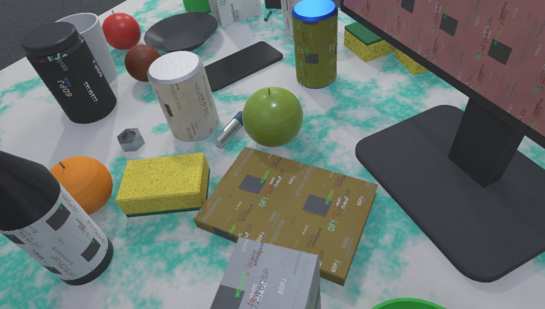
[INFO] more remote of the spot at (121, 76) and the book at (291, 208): the spot at (121, 76)
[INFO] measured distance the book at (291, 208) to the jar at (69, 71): 37.5 cm
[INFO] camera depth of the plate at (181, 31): 75.7 cm
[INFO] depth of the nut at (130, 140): 52.2 cm
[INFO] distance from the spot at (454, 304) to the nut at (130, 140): 44.9 cm
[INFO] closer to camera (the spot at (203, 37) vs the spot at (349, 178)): the spot at (349, 178)
